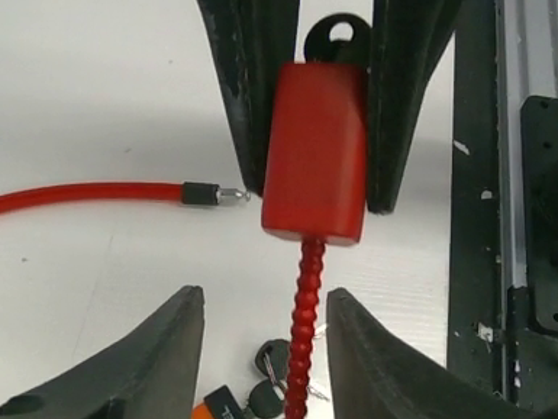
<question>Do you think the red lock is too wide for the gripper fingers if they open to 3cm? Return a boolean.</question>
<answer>false</answer>
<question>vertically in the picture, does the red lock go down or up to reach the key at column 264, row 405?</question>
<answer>down</answer>
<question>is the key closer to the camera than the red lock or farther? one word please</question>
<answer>farther</answer>
